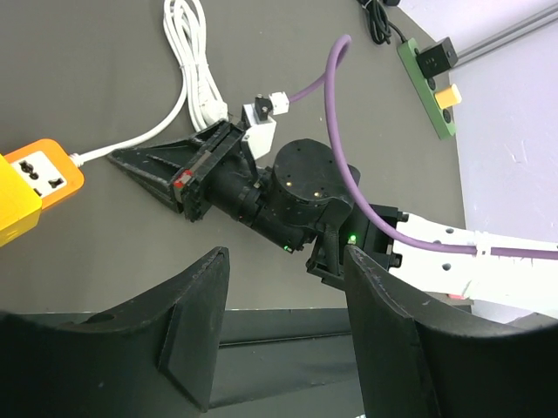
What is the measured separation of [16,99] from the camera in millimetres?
299

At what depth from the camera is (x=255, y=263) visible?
0.434 m

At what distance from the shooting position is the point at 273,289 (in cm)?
44.5

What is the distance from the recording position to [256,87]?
481mm

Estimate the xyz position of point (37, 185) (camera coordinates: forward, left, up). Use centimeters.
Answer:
(27.1, 19.9, 1.9)

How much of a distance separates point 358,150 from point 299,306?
0.990 ft

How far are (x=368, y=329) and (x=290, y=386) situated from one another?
0.384 m

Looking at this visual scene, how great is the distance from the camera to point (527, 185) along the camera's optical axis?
0.804 meters

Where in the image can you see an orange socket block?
[35, 187]

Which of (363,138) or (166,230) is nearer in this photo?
(166,230)

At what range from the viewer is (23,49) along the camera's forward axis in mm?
309

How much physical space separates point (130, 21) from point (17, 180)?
0.813 feet

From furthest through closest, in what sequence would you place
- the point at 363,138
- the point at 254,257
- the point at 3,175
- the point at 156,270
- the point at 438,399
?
the point at 363,138
the point at 254,257
the point at 156,270
the point at 3,175
the point at 438,399

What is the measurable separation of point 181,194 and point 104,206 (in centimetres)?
8.8

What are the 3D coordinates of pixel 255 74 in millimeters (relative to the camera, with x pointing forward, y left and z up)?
(484, 39, 193)

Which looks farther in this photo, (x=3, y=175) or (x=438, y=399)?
(x=3, y=175)

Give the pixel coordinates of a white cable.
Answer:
[196, 78]

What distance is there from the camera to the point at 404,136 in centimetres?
72.6

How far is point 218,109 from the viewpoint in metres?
0.399
